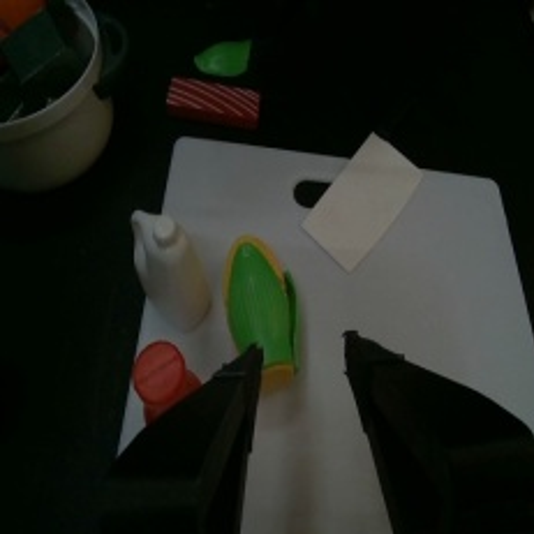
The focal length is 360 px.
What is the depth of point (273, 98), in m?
0.306
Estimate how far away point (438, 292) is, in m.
0.258
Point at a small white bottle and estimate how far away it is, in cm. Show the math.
Location: (165, 257)
Endpoints: (139, 280), (197, 256)
Apparent size = √((197 − 139)² + (280 − 256)²) = 63 px
Actual size ≈ 3.3 cm
Depth = focal length × actual size ÷ apparent size = 360 × 3.3 ÷ 63 = 18.9 cm
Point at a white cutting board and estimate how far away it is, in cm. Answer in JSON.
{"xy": [440, 301], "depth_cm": 25.6}
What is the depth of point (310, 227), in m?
0.264
